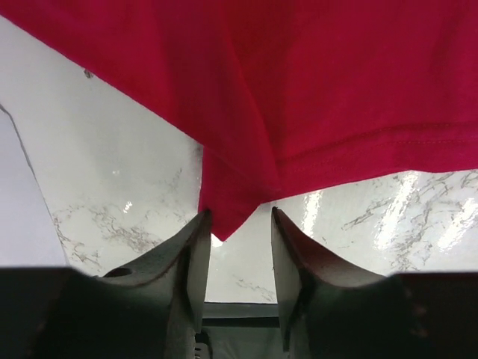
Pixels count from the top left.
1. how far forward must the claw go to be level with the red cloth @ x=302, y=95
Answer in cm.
~1.3 centimetres.
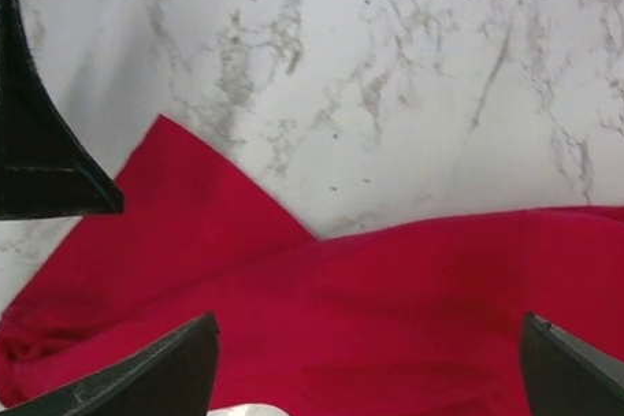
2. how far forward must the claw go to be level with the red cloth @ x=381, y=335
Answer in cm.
~9.4 centimetres.
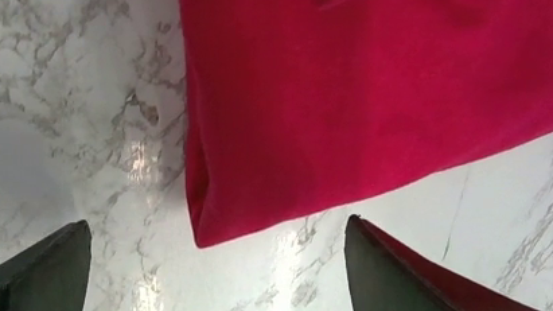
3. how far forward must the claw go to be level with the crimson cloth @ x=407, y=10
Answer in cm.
~5.3 centimetres.
